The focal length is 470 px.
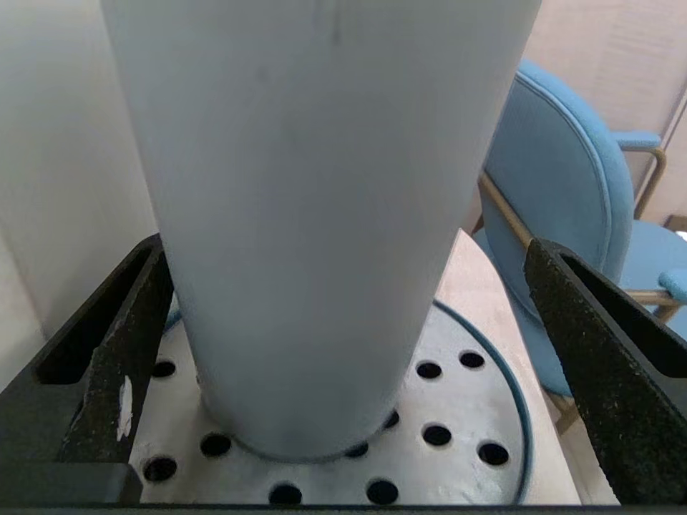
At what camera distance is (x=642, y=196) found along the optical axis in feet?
3.788

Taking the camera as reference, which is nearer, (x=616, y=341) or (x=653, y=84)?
(x=616, y=341)

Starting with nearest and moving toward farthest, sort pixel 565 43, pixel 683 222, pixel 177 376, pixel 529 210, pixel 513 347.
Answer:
pixel 177 376
pixel 513 347
pixel 529 210
pixel 565 43
pixel 683 222

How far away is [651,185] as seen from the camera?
1.128 meters

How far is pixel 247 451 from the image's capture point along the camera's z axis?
0.441 ft

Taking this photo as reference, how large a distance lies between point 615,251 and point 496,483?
0.477 m

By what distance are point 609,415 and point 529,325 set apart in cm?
67.0

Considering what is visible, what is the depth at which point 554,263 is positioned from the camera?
0.121m

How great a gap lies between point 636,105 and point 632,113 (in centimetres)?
1.7

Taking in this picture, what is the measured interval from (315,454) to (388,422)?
32 millimetres

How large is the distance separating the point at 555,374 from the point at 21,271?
0.723 metres

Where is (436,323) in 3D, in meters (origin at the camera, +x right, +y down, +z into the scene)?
(0.036, 0.026, 0.189)

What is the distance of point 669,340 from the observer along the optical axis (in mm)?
95

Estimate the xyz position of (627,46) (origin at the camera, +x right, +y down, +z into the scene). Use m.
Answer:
(0.569, -0.425, 0.986)

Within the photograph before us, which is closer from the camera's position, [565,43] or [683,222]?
[565,43]

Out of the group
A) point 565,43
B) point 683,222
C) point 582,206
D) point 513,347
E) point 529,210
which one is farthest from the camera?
point 683,222

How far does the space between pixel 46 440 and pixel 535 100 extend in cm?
60.2

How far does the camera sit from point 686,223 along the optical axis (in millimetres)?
1221

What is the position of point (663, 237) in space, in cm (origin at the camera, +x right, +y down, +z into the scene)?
(73.3, -4.6, 112.4)

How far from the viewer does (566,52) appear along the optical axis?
993 millimetres

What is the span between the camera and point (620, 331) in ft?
0.313

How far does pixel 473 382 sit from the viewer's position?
0.165 m

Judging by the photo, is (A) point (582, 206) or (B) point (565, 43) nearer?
(A) point (582, 206)
